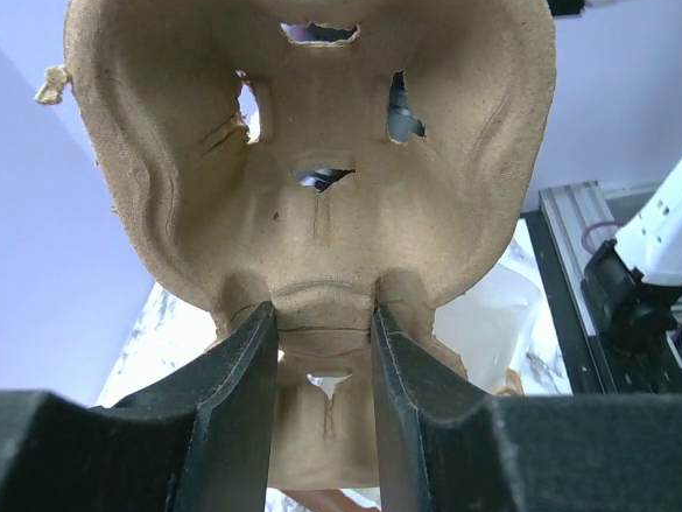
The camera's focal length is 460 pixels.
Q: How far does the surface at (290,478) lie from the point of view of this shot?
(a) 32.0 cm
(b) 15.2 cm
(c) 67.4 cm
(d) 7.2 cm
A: b
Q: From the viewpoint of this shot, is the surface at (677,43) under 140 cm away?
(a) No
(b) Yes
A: b
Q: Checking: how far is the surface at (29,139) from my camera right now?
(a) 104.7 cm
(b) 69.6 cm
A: b
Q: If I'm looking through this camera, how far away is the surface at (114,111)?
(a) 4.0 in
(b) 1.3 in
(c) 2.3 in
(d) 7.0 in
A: a
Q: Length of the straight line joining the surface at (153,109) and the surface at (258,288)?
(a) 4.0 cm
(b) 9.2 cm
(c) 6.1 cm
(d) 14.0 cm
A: c
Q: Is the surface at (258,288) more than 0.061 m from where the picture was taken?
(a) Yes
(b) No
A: a
